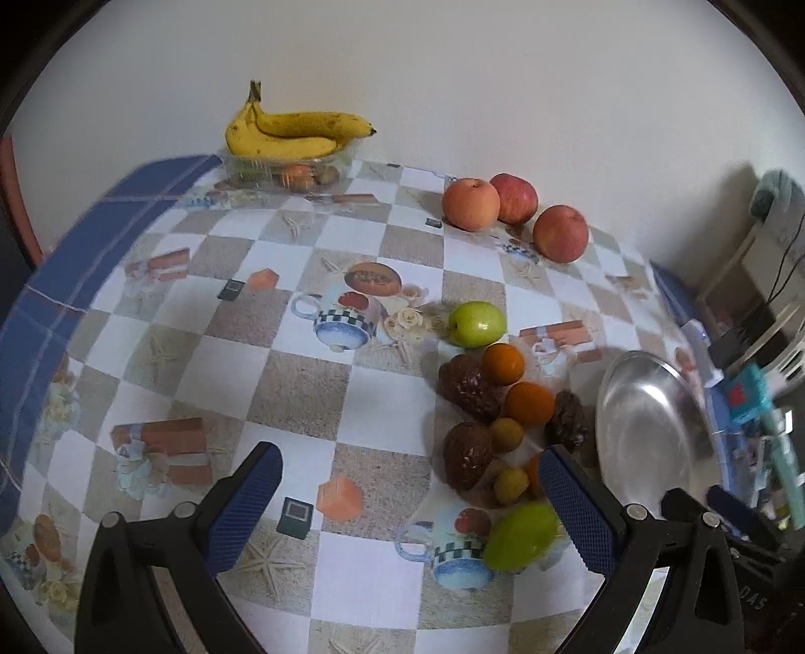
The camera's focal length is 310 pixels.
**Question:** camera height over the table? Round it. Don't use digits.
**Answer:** Twenty centimetres.

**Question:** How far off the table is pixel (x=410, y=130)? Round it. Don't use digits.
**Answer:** Six centimetres.

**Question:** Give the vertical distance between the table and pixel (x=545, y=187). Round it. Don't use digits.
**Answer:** Four centimetres.

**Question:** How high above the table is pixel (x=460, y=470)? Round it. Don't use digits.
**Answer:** Two centimetres.

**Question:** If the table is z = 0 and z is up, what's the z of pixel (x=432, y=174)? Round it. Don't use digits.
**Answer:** Zero centimetres.

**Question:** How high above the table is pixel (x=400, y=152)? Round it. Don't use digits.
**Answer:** Two centimetres.

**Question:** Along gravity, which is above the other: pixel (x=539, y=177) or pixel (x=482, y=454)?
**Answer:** Pixel (x=539, y=177).

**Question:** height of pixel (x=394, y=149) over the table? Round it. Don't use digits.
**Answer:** Three centimetres.

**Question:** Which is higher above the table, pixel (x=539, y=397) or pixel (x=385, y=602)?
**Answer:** Pixel (x=539, y=397).

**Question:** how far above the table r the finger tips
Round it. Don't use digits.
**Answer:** Eight centimetres.

